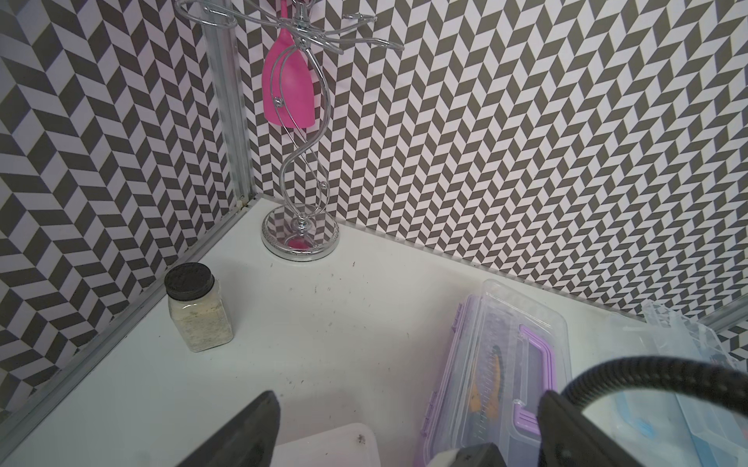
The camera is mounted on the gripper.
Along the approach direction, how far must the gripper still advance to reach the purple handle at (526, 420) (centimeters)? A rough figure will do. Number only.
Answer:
18
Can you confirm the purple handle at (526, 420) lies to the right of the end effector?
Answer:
Yes
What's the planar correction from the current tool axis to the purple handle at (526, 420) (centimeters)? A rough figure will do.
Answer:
22 right, 33 down
